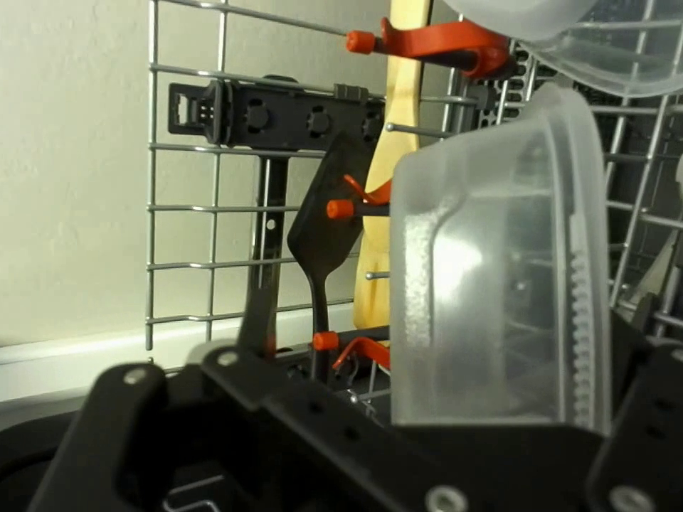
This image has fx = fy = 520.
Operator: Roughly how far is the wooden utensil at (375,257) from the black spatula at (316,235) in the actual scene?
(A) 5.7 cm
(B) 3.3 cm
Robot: (A) 5.7 cm
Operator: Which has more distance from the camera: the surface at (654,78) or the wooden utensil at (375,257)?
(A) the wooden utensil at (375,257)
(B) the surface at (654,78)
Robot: (A) the wooden utensil at (375,257)
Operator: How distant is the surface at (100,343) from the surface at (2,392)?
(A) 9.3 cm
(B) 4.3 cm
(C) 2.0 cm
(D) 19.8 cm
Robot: (A) 9.3 cm
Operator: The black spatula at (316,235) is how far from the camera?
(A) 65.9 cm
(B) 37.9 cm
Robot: (B) 37.9 cm
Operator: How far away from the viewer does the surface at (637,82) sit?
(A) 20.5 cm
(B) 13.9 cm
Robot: (A) 20.5 cm
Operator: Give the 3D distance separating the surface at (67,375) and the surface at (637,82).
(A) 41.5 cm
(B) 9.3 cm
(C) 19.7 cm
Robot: (A) 41.5 cm
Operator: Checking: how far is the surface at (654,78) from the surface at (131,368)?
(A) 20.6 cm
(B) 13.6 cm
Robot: (A) 20.6 cm
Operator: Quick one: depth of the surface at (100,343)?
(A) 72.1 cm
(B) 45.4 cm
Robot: (B) 45.4 cm
